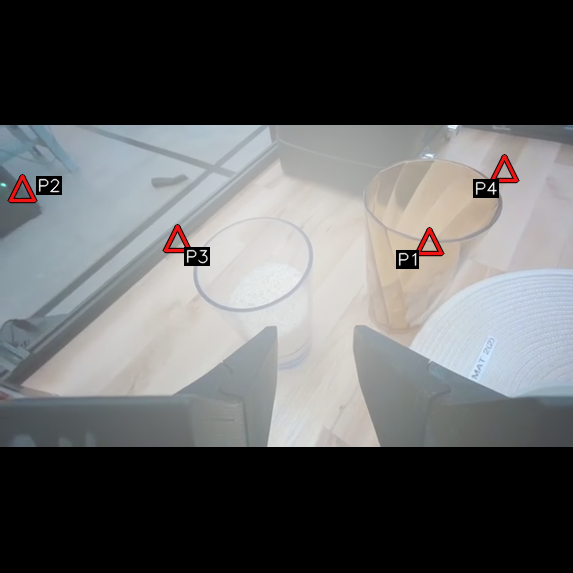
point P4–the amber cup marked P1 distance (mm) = 388
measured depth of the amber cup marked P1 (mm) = 182
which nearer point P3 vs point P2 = point P3
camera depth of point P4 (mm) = 442
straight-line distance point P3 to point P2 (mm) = 2516
